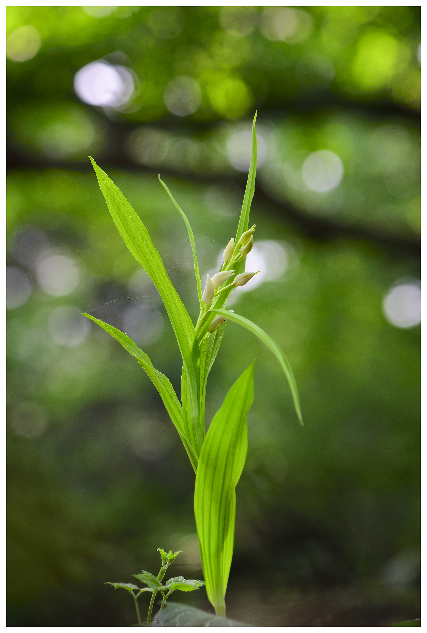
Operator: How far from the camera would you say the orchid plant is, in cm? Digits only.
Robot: 21
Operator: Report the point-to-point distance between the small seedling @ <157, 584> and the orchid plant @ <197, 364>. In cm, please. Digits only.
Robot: 10
